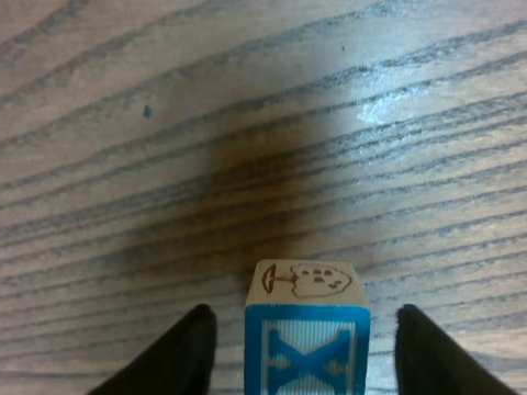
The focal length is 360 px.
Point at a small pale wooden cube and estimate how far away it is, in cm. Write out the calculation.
Position in the image: (306, 313)
Opposite edges: (246, 327), (368, 327)
Span in the image = 368 - 246 = 122 px
Physical span ≈ 2.8 cm
Depth = focal length * physical span / span in the image = 360 * 2.8 / 122 = 8.3 cm
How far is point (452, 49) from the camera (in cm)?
10.2
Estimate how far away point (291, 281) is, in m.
0.096
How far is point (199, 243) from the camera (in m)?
0.112
